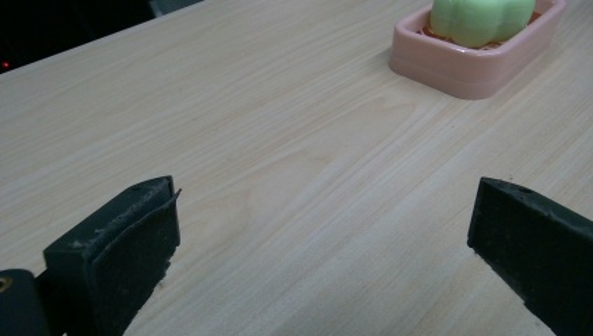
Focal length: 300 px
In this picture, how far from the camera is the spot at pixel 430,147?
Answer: Roughly 7.5in from the viewpoint.
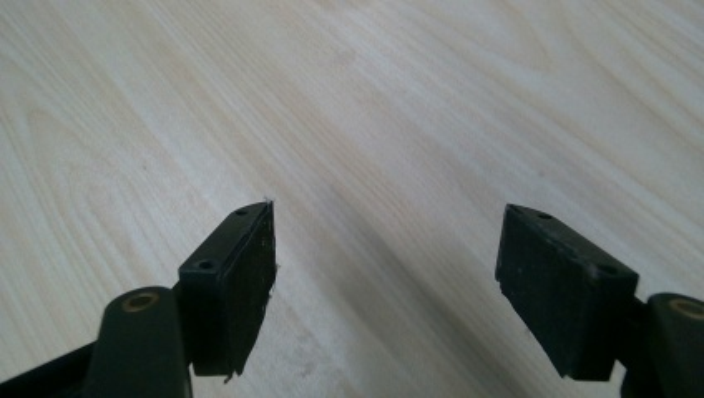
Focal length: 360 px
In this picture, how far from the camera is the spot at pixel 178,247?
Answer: Roughly 5.6in from the viewpoint.
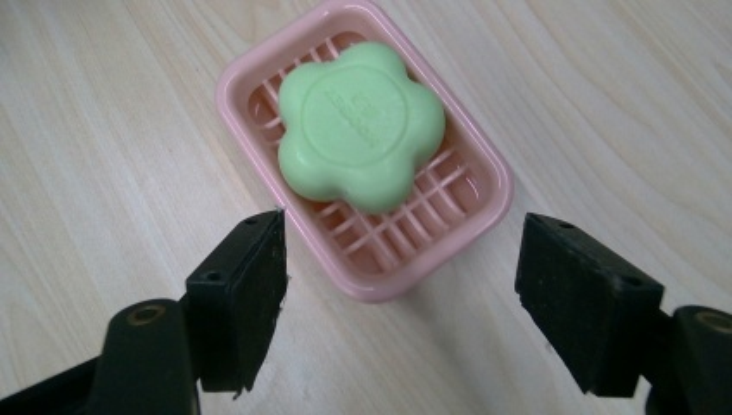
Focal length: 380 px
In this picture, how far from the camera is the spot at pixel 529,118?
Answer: Roughly 7.3in from the viewpoint.
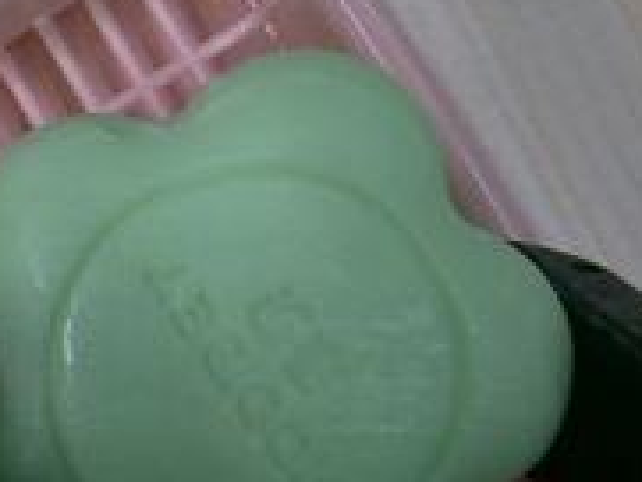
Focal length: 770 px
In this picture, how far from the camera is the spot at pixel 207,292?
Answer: Roughly 2.7in from the viewpoint.
